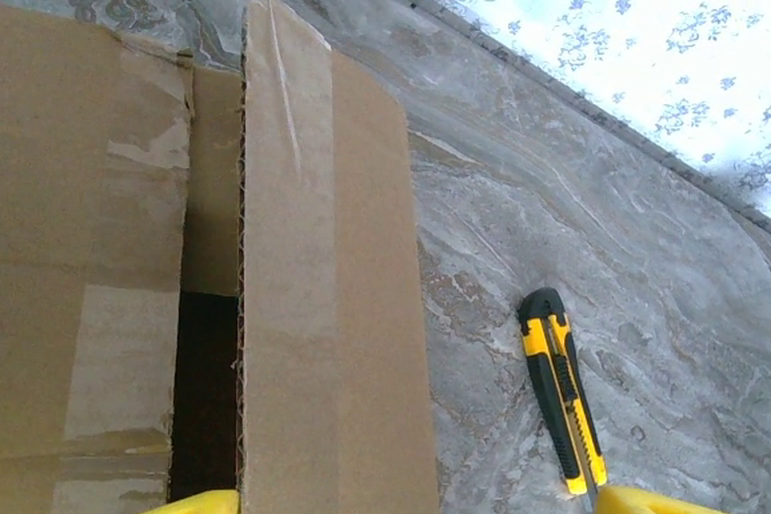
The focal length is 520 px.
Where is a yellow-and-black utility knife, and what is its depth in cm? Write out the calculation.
Position in the image: (544, 323)
Opposite edges: (535, 291), (585, 493)
Size in pixels = sqrt((585 - 535)^2 + (493 - 291)^2) = 208 px
Real size ≈ 14.2 cm
Depth = focal length * real size / size in pixels = 520 * 14.2 / 208 = 35.5 cm
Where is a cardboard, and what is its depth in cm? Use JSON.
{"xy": [106, 263], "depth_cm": 12.5}
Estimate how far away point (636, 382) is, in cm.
41.2
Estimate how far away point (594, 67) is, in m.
0.46
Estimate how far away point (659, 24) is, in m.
0.41
